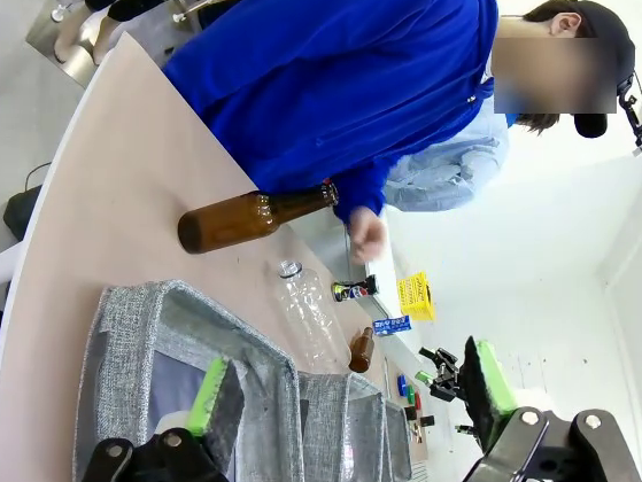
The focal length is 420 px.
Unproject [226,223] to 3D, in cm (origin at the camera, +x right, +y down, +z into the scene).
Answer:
(-10.7, -2.0, 46.2)

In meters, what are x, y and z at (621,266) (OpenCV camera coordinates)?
(2.510, 0.204, 2.819)

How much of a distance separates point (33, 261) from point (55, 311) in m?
0.04

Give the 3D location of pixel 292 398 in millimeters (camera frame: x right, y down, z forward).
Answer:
(-38, 202, 506)

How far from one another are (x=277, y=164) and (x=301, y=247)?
20.5cm

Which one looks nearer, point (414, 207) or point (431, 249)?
point (414, 207)

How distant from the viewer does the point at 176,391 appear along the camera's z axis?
0.40 m

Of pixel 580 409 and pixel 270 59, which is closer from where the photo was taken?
pixel 270 59

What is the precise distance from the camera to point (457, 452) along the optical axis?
3206mm

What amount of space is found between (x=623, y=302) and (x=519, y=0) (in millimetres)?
2787

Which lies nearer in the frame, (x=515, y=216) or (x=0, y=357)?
(x=0, y=357)

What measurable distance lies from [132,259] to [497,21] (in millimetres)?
637

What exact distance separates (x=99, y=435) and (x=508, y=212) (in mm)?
2713

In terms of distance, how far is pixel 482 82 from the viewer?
65.9cm

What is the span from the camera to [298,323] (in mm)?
747

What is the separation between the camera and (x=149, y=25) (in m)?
1.91

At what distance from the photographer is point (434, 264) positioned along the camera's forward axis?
3.17 metres

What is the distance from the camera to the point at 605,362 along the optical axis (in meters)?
3.00

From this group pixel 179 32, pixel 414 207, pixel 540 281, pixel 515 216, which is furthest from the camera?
pixel 540 281

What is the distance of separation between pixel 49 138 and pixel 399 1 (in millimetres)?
1266

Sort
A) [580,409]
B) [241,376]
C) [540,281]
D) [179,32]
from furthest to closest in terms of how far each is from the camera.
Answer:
1. [540,281]
2. [580,409]
3. [179,32]
4. [241,376]

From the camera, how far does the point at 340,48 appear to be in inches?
21.87

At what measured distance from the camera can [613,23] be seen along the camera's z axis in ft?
1.75
